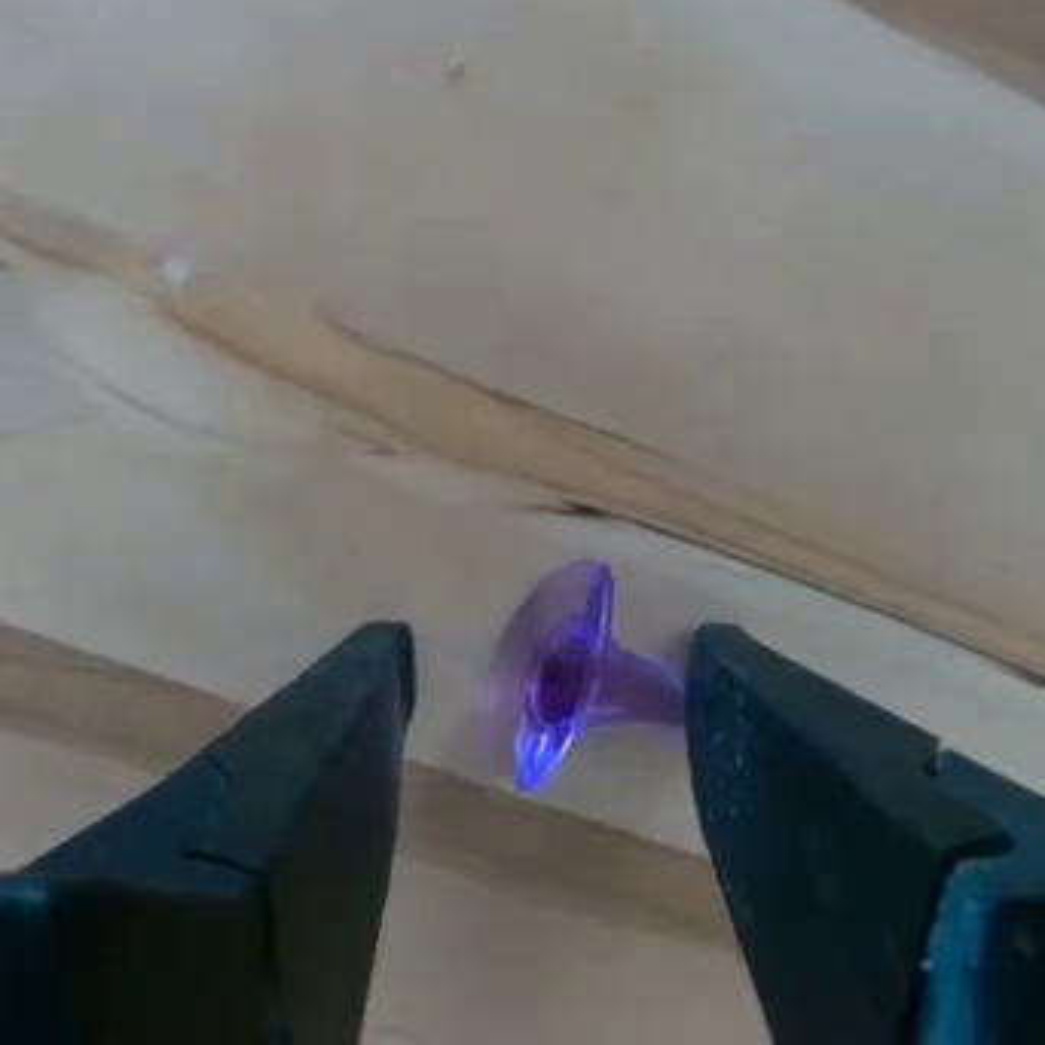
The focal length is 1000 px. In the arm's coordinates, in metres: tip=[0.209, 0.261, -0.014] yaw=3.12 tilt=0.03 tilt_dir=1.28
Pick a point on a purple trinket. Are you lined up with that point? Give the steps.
Purple trinket: at (557, 673)
Spot straight below the gripper: (552, 663)
Gap right in the image ~ 0.001 m
Gap up in the image ~ -0.001 m
Image right, in the arm's axes = (cos(yaw), sin(yaw)) = (cos(3.12), sin(3.12)) = (-1.000, 0.022)
Image up, in the arm's axes = (-sin(yaw), cos(yaw)) = (-0.022, -1.000)
Move = gap right * image right + gap up * image up = 0.001 * (-1.000, 0.022) + (-0.001) * (-0.022, -1.000) = (-0.001, 0.001) m
Target = tip + move = (0.209, 0.261) + (-0.001, 0.001) = (0.208, 0.262) m
Distance to move = sqrt((-0.001)**2 + 0.001**2) = 0.001 m
Lined up (within 0.02 m)? 0.001 < 0.02, so yes
